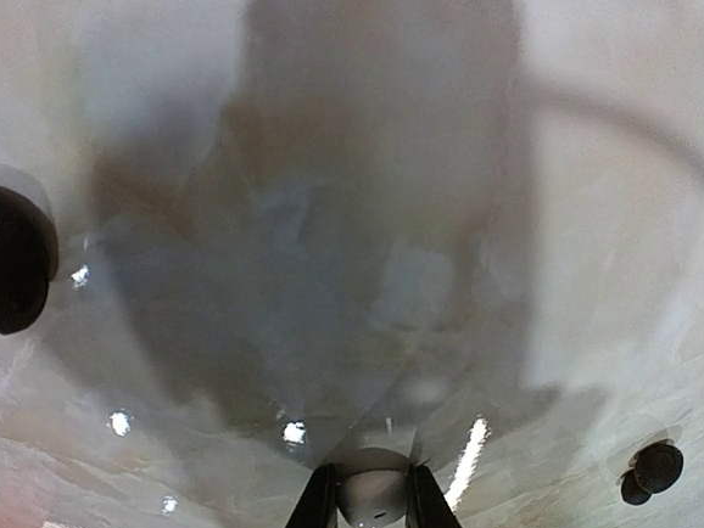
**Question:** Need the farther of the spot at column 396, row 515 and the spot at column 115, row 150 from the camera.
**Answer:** the spot at column 396, row 515

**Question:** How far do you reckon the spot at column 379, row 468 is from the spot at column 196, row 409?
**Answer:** 45 mm

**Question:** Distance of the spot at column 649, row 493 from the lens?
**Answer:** 101 mm

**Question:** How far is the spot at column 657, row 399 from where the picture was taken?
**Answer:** 91 mm

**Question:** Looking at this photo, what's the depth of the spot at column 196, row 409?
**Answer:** 79 mm

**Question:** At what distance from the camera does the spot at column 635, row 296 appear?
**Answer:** 71 mm

